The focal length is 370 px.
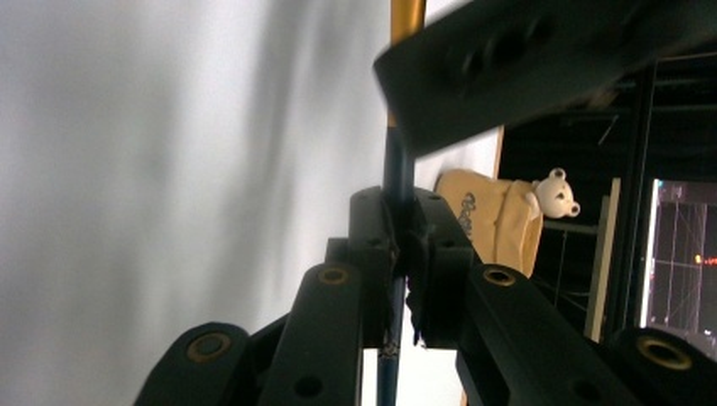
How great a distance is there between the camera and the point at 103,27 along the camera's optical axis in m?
0.109

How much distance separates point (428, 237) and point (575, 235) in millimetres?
1848

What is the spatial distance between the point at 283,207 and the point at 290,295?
1.81 inches

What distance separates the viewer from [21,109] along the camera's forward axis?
96mm

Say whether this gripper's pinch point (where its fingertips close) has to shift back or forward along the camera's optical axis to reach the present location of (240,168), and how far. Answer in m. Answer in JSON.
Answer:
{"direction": "forward", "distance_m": 0.041}

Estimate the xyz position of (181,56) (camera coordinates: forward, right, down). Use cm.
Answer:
(12.8, -6.2, -5.1)

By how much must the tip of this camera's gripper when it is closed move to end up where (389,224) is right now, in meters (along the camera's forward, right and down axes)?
(-0.024, -0.001, -0.001)

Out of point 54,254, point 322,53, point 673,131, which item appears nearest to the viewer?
point 54,254

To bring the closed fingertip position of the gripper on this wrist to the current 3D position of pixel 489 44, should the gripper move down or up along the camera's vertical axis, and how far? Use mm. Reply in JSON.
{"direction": "up", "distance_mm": 28}

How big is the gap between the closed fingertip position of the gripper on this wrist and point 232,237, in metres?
0.075

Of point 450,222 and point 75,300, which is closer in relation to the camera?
point 450,222

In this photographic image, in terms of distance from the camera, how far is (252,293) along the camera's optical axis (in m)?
0.167

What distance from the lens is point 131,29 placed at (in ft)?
0.375

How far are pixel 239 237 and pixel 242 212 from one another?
11 mm

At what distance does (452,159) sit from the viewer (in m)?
0.334

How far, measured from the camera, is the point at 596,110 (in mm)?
1401

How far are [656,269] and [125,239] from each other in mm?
1701

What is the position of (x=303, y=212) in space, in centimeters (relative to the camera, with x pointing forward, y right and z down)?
(18.6, -2.7, 0.5)

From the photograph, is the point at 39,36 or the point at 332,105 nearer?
the point at 39,36

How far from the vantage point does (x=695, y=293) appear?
1.266 m

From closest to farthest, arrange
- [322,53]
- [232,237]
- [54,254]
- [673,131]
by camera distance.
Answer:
[54,254] → [232,237] → [322,53] → [673,131]

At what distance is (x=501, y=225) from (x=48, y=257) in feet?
0.838

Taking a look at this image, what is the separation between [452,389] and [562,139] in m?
1.823

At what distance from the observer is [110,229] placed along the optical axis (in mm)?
116

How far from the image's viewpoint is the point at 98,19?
0.107 m

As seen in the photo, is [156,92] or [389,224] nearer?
[389,224]

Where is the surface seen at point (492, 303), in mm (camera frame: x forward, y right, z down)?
(63, 23, 17)
